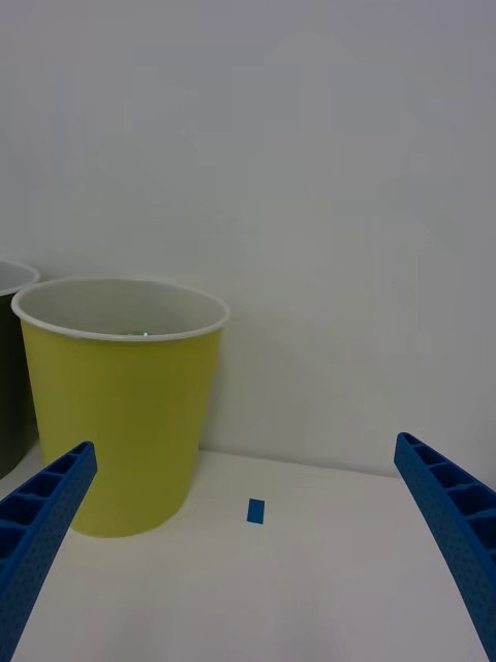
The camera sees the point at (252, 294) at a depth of 20.0 inches.
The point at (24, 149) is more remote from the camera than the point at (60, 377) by 4.8 inches.
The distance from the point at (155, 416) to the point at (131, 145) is 12.0 inches.
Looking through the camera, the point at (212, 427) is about 22.7 inches away.
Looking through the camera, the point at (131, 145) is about 17.9 inches away.
